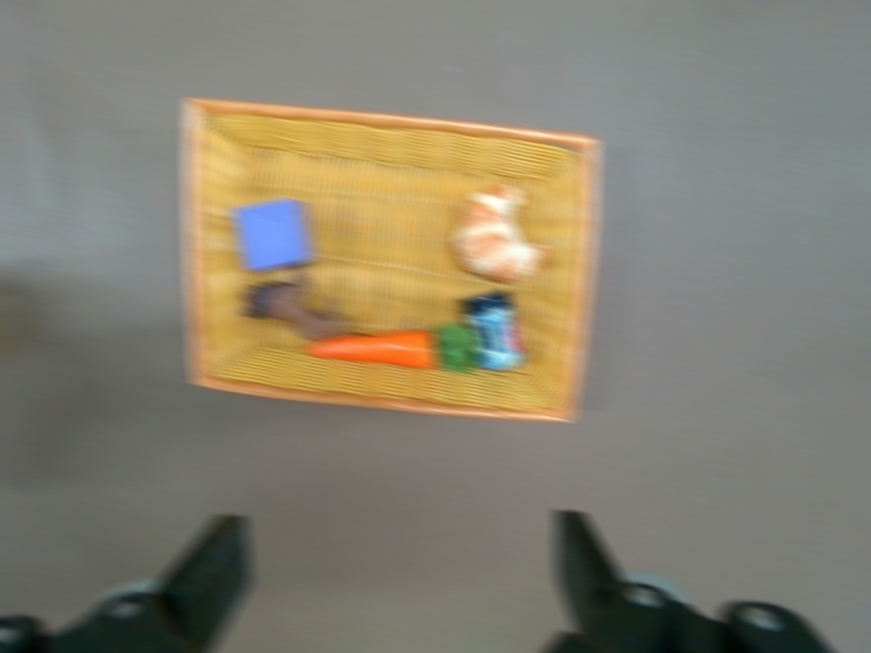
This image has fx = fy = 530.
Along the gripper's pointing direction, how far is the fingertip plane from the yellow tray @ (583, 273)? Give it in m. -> 0.373 m
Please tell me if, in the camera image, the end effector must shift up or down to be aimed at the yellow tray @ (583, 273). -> Up
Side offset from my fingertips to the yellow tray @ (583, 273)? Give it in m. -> Right 0.159 m
